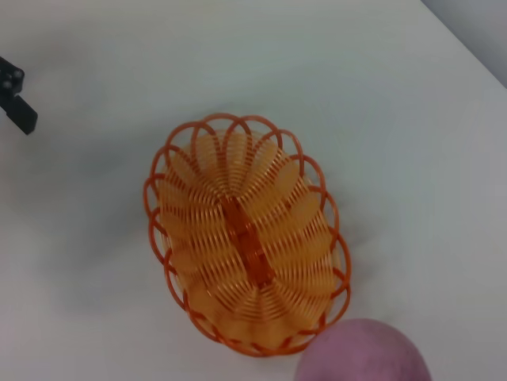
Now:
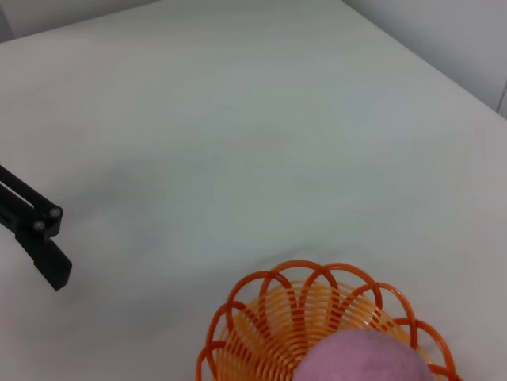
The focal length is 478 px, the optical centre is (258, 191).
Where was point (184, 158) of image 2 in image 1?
[125, 21]
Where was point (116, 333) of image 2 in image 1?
[78, 171]
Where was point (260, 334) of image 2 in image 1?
[192, 170]
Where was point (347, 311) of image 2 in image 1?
[258, 152]
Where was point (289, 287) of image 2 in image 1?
[214, 134]
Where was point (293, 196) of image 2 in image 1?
[223, 60]
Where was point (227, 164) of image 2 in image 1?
[165, 28]
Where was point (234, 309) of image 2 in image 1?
[170, 151]
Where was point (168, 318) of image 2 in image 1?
[120, 160]
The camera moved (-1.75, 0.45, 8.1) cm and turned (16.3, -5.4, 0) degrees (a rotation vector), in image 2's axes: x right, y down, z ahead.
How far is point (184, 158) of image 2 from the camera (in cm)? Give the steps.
Match in image 1: (125, 21)
Lens distortion: small
Without the rotation = (125, 21) rotated by (-16.3, 5.4, 0) degrees = (179, 166)
Disparity in y = 166 - 158 = 8 px, too small to triangulate
Estimated depth ~ 42.5 cm
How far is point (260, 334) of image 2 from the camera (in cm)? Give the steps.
Match in image 1: (192, 170)
Lens distortion: small
Without the rotation = (192, 170) rotated by (-16.3, 5.4, 0) degrees = (237, 308)
Disparity in y = 308 - 334 = -26 px
Pixels from centre = 308 - 191 = 117 px
Depth = (focal length * move down - pixels from centre * move ahead) / disparity = (478 * 0.45 - 117 * 8.1) / (-26) = (215.1 - 947.7) / (-26) = -732.6 / (-26) = 28.2 cm
